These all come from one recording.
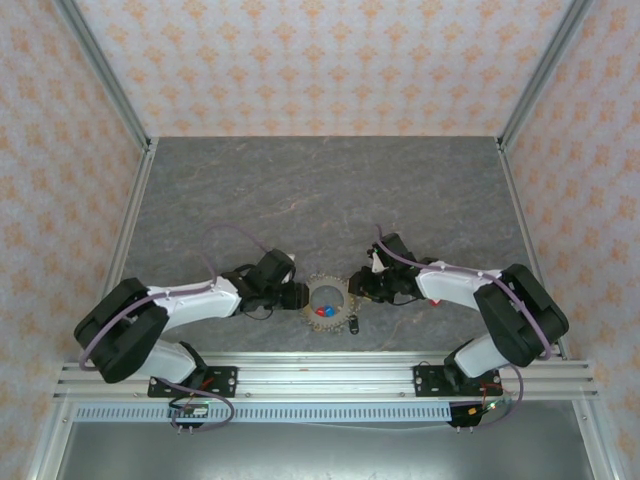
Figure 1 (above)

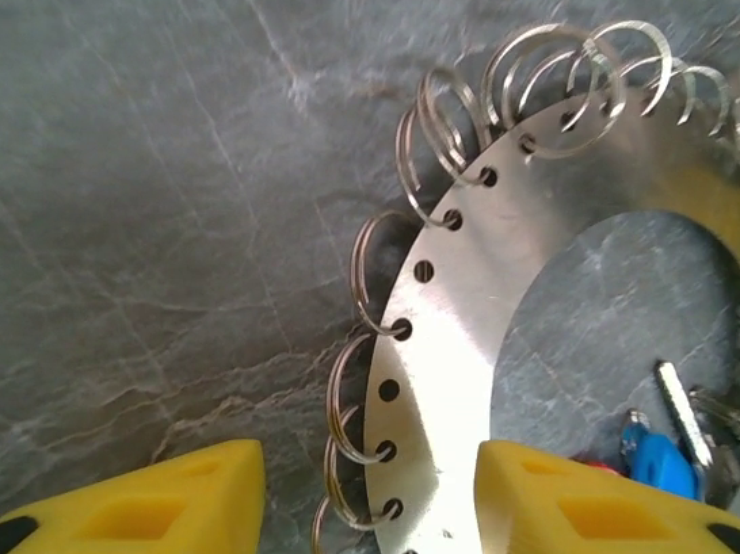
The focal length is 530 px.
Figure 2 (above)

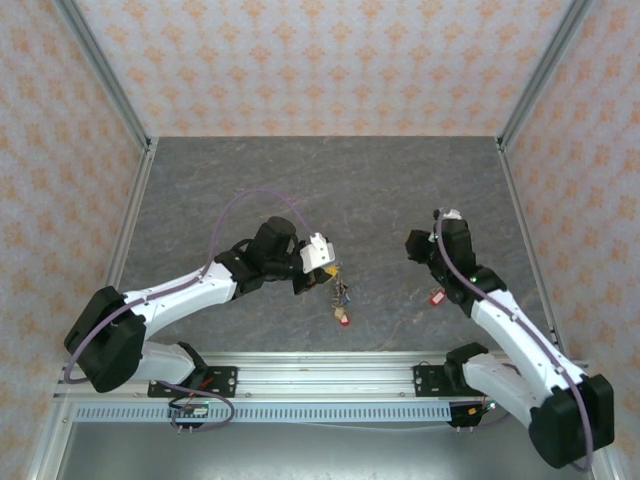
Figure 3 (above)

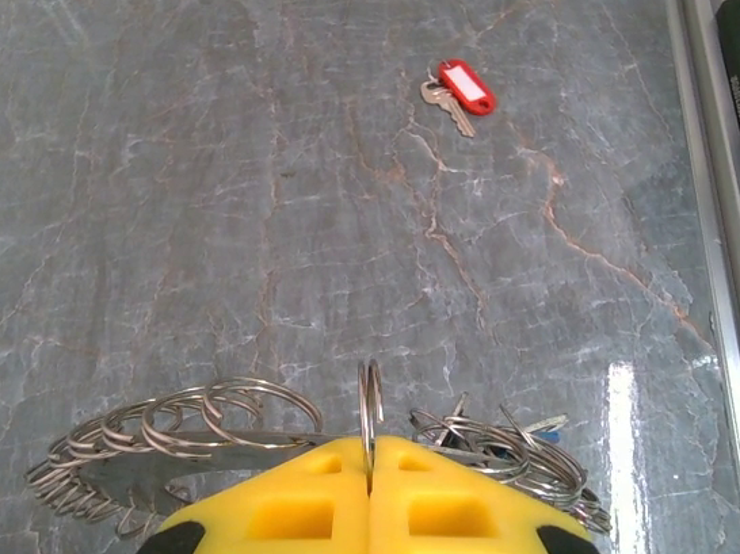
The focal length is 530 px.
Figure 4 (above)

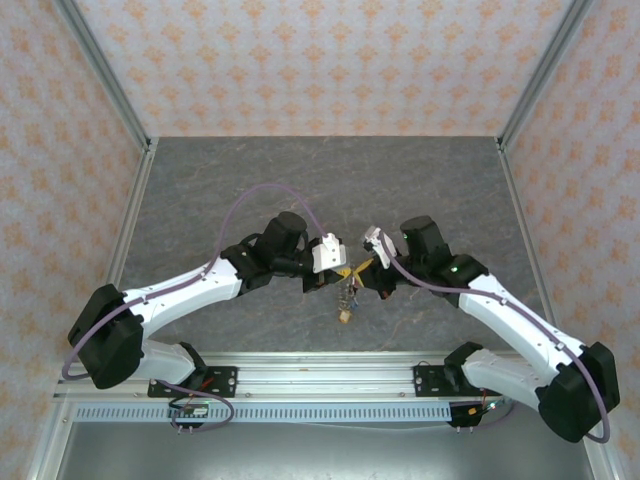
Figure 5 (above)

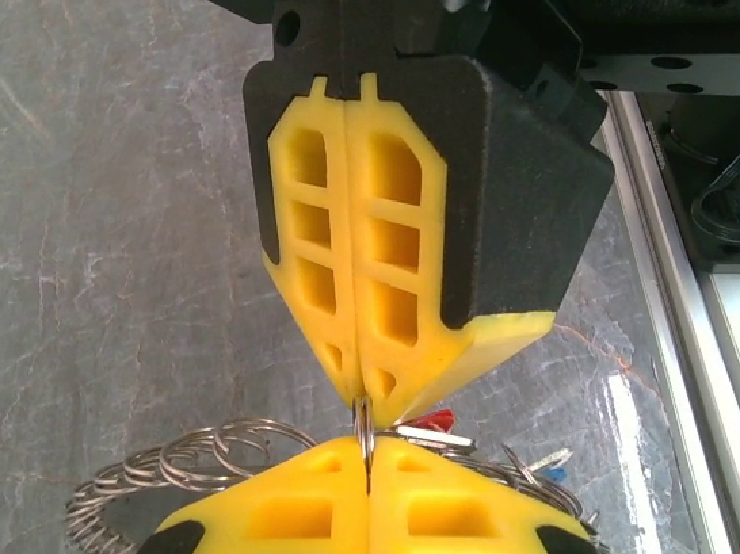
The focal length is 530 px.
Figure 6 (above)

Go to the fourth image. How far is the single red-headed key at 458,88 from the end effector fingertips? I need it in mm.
292 mm in a straight line.
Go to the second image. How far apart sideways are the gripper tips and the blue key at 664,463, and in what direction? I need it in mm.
73 mm right to line up with the blue key at 664,463.
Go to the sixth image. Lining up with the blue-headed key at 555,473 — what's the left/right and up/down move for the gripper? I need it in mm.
87 mm right and 123 mm down, roughly.
